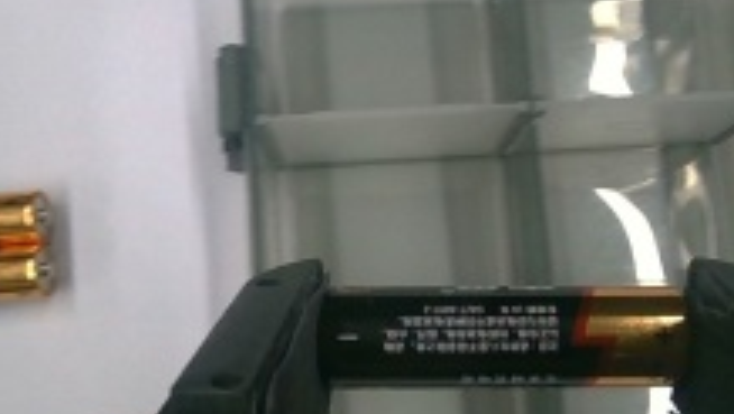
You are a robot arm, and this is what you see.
> Tell me the distance between the camera and the point at (271, 314). I need it in cm.
Relative to the camera, the point at (271, 314) sits at a depth of 7.9 cm.
> Please give distance of the point at (604, 334) from the point at (574, 220). I need it in cm.
The direct distance between the point at (604, 334) and the point at (574, 220) works out to 13.0 cm.
> Would the point at (604, 334) be more than 10 cm from the camera in this shot?
Nope.
> how far is the point at (52, 412) from the point at (429, 18) in real life
I need it in cm.
The 3D distance between the point at (429, 18) and the point at (52, 412) comes to 15.1 cm.
> How far off is the point at (159, 260) from the point at (499, 213)? I need it in cm.
The direct distance between the point at (499, 213) and the point at (159, 260) works out to 9.5 cm.
> depth from camera for the point at (429, 18)
I need it in cm.
The camera sees the point at (429, 18) at a depth of 21.7 cm.
> Camera-to-point at (574, 220) range? I need it in cm.
The camera is separated from the point at (574, 220) by 20.6 cm.
